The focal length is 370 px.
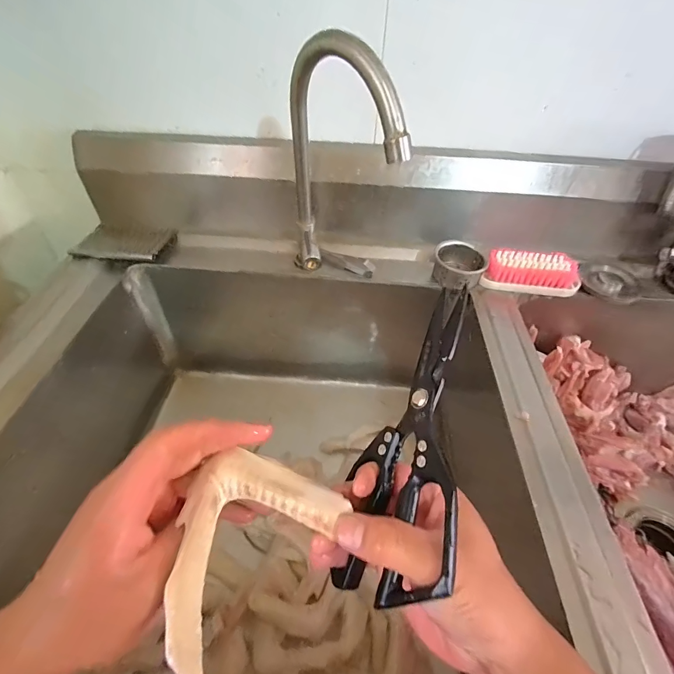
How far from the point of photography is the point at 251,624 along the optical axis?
43.6cm

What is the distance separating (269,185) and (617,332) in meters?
0.62

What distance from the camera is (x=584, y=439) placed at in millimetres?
548

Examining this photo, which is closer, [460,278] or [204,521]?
[204,521]

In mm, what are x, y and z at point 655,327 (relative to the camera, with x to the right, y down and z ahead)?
(499, -15, 584)

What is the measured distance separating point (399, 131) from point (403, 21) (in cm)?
25.0

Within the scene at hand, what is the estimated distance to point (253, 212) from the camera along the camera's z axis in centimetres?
65.2

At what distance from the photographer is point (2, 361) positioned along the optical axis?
0.41 m

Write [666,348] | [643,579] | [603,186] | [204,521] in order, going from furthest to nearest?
[666,348], [603,186], [643,579], [204,521]

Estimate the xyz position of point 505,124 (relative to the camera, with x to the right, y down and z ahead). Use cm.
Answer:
(23.1, -29.1, 51.0)

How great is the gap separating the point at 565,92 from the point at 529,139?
0.06 m

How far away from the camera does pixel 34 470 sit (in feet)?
1.35

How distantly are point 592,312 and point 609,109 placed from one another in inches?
11.14

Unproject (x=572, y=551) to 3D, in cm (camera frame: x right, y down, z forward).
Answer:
(18.9, 17.2, 29.8)

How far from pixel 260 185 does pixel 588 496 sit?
0.61 meters

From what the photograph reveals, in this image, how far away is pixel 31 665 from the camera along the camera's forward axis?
0.19 m

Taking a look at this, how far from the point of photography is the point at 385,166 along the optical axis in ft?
1.70

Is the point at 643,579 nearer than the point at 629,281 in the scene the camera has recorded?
Yes

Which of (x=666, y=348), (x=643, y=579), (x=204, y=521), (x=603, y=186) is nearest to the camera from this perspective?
(x=204, y=521)

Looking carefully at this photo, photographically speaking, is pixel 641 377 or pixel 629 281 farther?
pixel 641 377

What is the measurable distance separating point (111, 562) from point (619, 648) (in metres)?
0.33

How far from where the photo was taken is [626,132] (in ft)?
1.64

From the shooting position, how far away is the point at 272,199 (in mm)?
644
